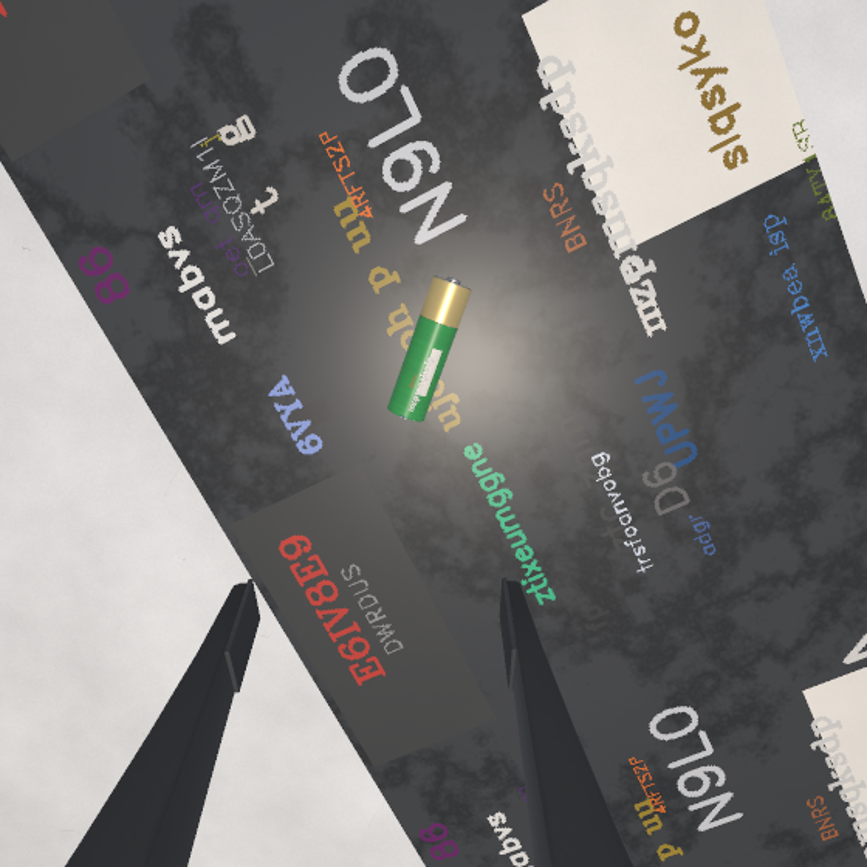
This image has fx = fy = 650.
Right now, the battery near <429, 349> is 11.9 cm from the gripper tips.
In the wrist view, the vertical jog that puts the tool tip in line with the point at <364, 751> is 17.5 cm down.
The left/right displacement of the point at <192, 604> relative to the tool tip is 8.9 cm to the left.
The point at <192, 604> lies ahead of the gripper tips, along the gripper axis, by 10.5 cm.
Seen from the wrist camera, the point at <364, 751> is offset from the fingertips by 1.9 cm to the left.
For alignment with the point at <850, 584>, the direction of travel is right.
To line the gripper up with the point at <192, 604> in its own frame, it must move 11.2 cm down.
